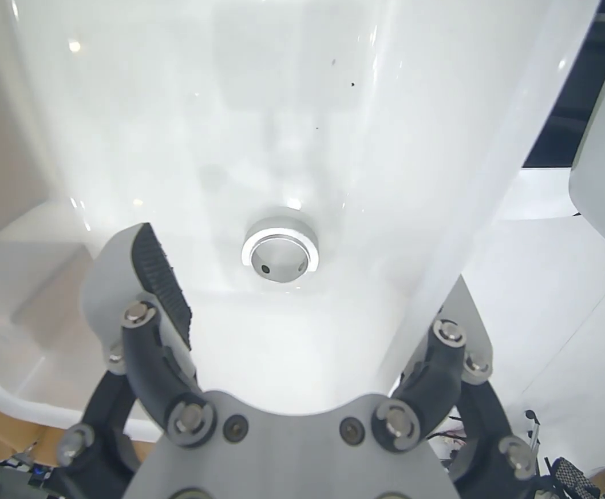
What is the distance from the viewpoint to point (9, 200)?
137mm

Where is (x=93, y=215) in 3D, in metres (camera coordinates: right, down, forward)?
(-0.141, -0.023, 0.175)

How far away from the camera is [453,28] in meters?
0.112

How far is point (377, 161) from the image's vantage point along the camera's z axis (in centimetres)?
14.9

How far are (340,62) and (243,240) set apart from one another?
116 millimetres

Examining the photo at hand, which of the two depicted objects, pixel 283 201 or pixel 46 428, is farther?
pixel 46 428

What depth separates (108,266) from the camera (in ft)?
0.287

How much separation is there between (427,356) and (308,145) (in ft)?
0.371

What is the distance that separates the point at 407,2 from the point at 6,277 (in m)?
0.240

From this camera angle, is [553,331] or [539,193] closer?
[539,193]

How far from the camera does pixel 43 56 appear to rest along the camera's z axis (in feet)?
0.393

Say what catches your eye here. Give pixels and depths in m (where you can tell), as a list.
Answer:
- metal ring (279, 251)
- white tray (164, 75): 0.125 m

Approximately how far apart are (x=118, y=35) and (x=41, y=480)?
13.437 ft

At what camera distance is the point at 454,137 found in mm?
140

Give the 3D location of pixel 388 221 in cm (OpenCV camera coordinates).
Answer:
(5.3, -1.8, 17.1)

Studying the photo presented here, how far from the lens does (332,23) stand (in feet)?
0.369

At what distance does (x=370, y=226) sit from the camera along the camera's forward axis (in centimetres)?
17.3

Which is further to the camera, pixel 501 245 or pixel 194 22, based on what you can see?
pixel 501 245
